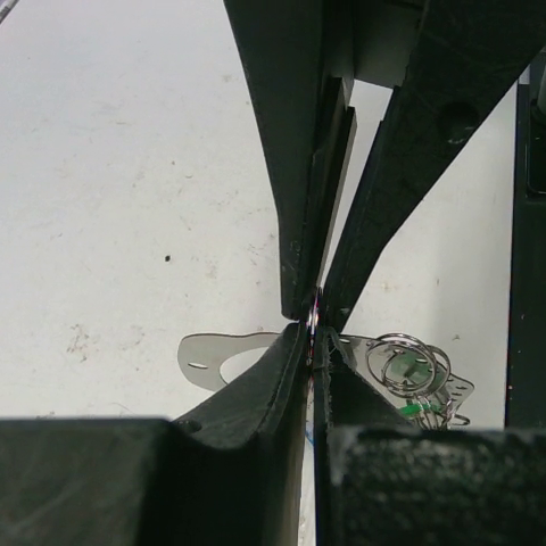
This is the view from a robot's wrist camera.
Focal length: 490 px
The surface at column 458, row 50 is 0.30 meters above the table.
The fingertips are 0.23 meters off the table.
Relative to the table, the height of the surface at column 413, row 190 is 0.27 meters.
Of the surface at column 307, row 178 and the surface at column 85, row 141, the surface at column 85, row 141 is lower.
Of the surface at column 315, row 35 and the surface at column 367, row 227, the surface at column 315, row 35 is higher.
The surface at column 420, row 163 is 0.28 meters above the table.
